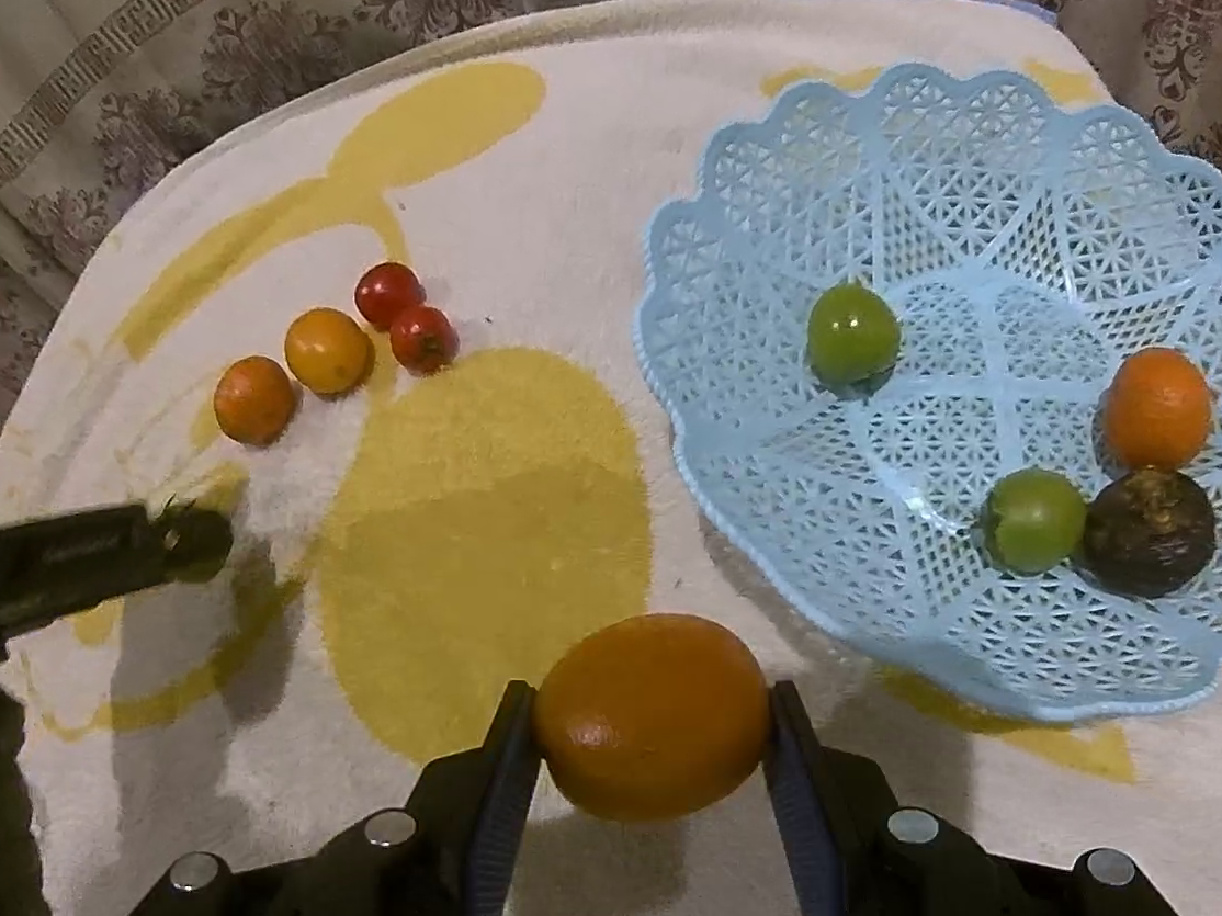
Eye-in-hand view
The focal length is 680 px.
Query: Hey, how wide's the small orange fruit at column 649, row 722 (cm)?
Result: 3.8 centimeters
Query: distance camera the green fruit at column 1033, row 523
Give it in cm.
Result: 15.4 centimeters
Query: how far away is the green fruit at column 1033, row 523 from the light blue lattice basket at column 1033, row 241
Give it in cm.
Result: 12.0 centimeters
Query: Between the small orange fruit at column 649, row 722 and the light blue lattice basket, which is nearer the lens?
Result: the small orange fruit
